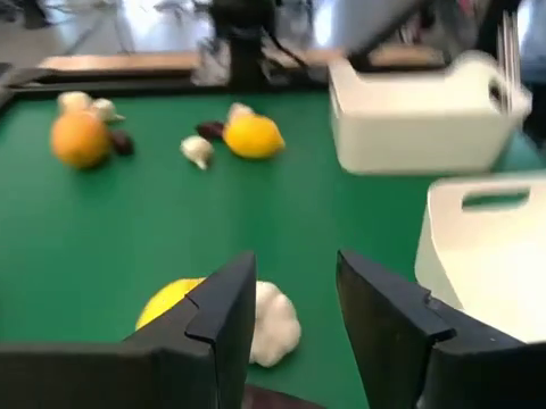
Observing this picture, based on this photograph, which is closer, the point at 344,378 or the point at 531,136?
the point at 344,378

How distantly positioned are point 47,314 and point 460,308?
1.037 ft

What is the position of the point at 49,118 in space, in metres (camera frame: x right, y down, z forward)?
(-0.324, -0.124, 0.525)

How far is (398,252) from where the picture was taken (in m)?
0.343

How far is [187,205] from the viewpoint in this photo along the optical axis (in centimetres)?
39.2

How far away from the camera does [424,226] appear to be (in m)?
0.286

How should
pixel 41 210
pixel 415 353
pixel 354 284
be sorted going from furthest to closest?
pixel 41 210 → pixel 354 284 → pixel 415 353

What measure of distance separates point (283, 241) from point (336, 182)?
0.346ft

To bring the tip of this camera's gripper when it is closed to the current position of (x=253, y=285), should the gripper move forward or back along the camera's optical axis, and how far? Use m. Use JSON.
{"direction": "back", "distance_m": 0.019}

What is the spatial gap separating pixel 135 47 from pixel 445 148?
308.9 cm

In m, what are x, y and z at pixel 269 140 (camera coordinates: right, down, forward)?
(-0.005, -0.074, 0.427)

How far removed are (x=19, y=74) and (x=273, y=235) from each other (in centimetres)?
53.4

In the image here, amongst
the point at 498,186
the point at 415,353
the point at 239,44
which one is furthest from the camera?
the point at 239,44

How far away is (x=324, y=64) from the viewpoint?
60.4 centimetres

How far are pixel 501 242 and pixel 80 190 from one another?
42.7 centimetres

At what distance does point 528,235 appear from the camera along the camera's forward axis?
12.63 inches

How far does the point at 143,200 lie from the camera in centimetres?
39.7

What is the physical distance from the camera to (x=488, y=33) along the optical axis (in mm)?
528

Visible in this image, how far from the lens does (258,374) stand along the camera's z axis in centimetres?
26.4

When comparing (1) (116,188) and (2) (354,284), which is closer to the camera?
(2) (354,284)

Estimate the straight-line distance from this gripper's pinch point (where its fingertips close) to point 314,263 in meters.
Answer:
0.230

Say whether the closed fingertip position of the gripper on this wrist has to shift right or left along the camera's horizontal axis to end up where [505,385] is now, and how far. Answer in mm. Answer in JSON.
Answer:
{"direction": "right", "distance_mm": 20}

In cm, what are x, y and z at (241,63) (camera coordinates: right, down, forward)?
(-4.7, -21.0, 54.8)

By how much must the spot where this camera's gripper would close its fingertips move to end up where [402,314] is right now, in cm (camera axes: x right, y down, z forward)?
(1.6, 0.0, -4.1)

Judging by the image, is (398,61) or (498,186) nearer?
(498,186)

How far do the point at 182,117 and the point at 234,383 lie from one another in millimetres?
490

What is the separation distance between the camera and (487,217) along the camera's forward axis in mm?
310
